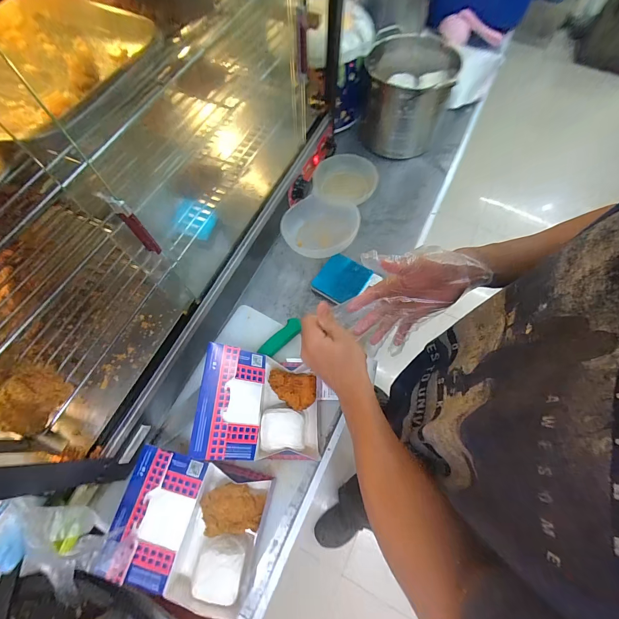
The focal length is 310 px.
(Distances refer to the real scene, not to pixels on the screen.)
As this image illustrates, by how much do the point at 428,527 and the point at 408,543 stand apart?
0.085ft

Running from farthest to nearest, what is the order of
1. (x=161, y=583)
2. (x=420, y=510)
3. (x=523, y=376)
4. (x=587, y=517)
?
(x=161, y=583) → (x=420, y=510) → (x=523, y=376) → (x=587, y=517)

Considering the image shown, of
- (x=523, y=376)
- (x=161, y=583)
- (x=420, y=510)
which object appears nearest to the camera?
(x=523, y=376)

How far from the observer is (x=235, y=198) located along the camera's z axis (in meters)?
0.670

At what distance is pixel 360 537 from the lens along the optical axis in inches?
47.70

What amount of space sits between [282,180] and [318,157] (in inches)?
6.55

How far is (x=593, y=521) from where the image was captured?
161 millimetres

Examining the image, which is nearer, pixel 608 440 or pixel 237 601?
pixel 608 440

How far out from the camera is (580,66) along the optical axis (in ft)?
6.152

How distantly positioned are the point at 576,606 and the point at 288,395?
1.394 feet

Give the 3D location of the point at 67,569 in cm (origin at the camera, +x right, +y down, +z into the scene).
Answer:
(-32.7, 35.1, 42.2)

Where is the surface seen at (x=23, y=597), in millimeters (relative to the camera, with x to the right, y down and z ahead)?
(-404, 408, 442)

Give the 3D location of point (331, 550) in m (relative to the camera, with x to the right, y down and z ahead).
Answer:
(0.083, 0.927, 1.201)

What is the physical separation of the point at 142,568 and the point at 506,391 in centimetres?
53.5

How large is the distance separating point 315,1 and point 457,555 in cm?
102.0

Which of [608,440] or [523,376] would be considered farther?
[523,376]

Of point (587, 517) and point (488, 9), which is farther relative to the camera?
point (488, 9)

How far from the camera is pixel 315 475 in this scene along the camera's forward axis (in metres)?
0.554

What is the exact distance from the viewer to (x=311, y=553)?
3.925ft

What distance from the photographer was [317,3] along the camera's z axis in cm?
72.5

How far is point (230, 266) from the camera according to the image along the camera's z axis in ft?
1.902

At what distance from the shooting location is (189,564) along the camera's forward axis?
49.4 centimetres

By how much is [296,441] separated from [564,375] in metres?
0.406
